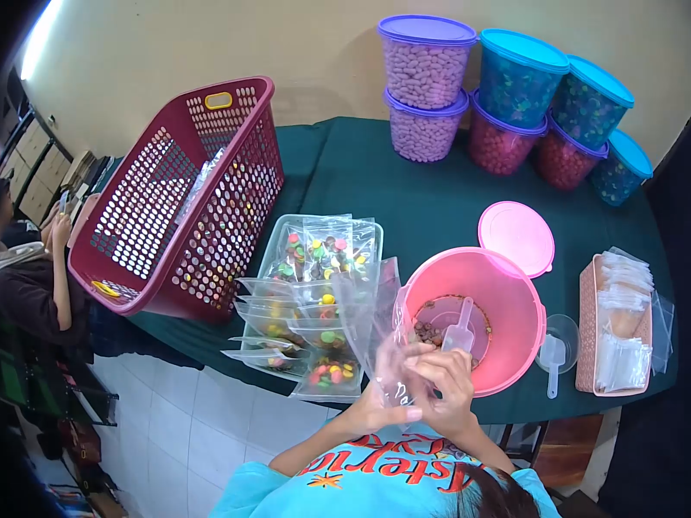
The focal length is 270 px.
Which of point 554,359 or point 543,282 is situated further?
point 543,282

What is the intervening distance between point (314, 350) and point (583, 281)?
61.8 cm

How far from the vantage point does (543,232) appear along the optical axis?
495 mm

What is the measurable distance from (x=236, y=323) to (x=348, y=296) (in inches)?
11.71

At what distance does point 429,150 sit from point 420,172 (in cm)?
6.4

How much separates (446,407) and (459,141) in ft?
2.238

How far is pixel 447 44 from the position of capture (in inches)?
13.67

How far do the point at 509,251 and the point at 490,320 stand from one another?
0.170 m

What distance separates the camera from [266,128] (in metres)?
0.516

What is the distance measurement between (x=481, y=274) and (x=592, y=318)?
0.281m

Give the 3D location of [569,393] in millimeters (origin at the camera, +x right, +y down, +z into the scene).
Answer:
(471, 303, 360)

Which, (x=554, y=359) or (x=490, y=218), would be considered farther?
(x=490, y=218)

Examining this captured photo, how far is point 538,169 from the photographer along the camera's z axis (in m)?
0.570

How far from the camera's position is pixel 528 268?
1.578 ft

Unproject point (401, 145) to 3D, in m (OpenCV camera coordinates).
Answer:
(0.140, -0.294, 0.629)

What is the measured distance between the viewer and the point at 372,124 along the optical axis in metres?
0.728

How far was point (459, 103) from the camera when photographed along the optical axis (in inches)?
19.68

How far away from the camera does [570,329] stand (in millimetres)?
387

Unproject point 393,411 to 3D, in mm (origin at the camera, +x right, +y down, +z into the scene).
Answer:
(40, 136, 204)

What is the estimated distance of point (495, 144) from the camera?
51.6 centimetres
